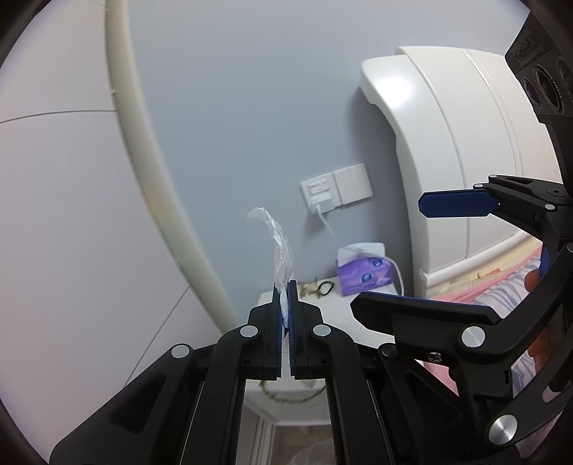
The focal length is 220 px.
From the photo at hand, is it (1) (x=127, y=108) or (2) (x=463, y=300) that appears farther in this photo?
(1) (x=127, y=108)

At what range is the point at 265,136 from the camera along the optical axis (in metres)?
0.492

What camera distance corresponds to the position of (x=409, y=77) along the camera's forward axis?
323 mm

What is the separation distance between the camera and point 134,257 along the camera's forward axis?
1.313ft

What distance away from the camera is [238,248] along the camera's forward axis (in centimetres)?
59.5

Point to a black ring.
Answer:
(321,289)

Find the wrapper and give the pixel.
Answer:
(281,250)

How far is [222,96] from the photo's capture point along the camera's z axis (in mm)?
460

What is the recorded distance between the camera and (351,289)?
19.36 inches

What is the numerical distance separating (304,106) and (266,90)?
9.8 cm

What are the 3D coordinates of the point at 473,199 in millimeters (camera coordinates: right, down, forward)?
(115, -21, 101)

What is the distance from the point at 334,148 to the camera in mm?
491

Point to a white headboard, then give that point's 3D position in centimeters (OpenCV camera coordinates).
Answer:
(448, 143), at (32.0, -17.8, 33.1)

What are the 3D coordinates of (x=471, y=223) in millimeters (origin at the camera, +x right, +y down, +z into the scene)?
(405, -21, 366)

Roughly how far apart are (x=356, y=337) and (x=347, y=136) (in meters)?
0.440

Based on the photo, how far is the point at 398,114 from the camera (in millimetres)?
340

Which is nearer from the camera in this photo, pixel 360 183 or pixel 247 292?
pixel 360 183

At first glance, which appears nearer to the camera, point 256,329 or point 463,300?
point 256,329

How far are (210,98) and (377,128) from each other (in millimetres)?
419

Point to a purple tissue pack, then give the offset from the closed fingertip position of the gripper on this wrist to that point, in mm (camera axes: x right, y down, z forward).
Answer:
(364, 274), offset (174, 58, 348)

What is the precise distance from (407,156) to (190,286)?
61.8 cm
